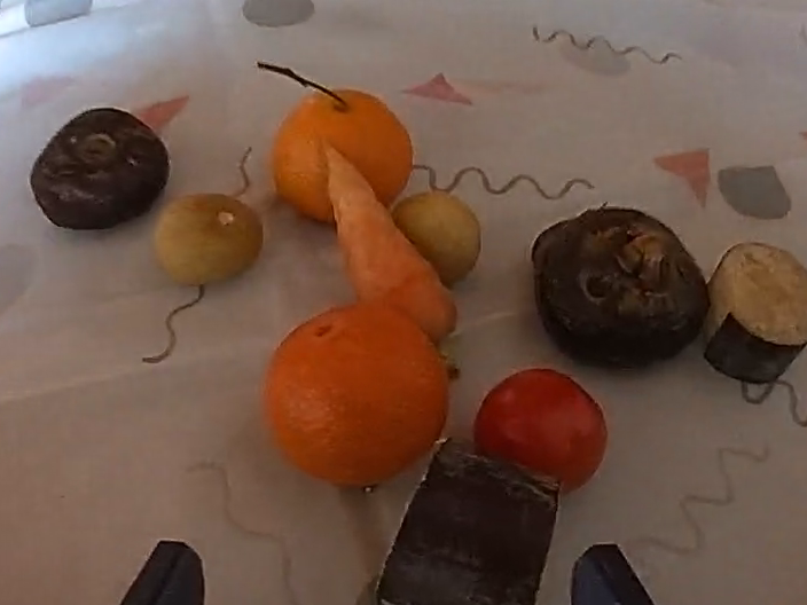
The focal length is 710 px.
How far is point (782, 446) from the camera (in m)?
0.162
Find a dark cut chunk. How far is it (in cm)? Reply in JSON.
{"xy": [468, 557], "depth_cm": 11.6}
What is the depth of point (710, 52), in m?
0.269
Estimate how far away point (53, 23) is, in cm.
24.5
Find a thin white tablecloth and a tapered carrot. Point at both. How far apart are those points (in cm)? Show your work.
Thin white tablecloth: at (791, 141), depth: about 23.6 cm
Tapered carrot: at (384, 256), depth: about 16.5 cm
Gap across the image: about 17.3 cm
Depth gap = 23.6 - 16.5 = 7.1 cm
Distance = sqrt(gap across the image^2 + depth gap^2) = sqrt(17.3^2 + 7.1^2) = 18.7 cm
